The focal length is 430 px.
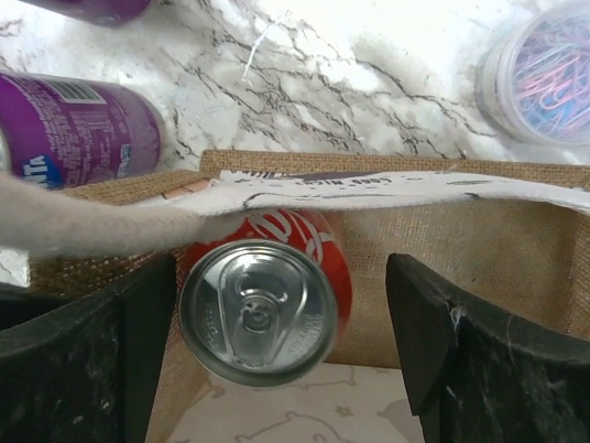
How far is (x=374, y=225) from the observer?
0.819ft

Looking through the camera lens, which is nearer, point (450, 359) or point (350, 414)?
point (450, 359)

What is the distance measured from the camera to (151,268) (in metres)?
0.127

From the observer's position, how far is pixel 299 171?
0.809 ft

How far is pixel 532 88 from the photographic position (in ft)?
0.618

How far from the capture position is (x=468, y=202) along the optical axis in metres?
0.238

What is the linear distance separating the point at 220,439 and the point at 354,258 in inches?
4.66

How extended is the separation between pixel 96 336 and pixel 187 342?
65 millimetres

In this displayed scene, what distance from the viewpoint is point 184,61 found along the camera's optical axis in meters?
0.245

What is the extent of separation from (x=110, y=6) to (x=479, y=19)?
0.613 ft

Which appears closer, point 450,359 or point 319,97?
point 450,359

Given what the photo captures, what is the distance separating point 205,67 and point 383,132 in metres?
0.107

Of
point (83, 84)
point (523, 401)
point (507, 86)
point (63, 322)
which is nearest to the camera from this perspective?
point (523, 401)

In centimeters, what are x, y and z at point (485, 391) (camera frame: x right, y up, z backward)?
(3.3, -2.9, -7.4)

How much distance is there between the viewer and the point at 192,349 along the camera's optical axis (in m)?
0.153

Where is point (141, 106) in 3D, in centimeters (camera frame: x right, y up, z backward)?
(-8.5, 6.4, -24.0)

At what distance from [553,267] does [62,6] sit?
0.283m

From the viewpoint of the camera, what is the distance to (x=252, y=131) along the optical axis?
249 mm

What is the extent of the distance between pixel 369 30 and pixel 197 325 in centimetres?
17.3

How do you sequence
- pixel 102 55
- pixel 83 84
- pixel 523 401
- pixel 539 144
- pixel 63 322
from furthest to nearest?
pixel 102 55 > pixel 539 144 > pixel 83 84 > pixel 63 322 > pixel 523 401

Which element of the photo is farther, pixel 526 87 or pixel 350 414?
pixel 350 414

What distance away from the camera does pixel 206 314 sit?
14.9 cm

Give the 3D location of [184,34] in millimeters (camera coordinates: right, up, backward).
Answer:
(-62, 105, -242)
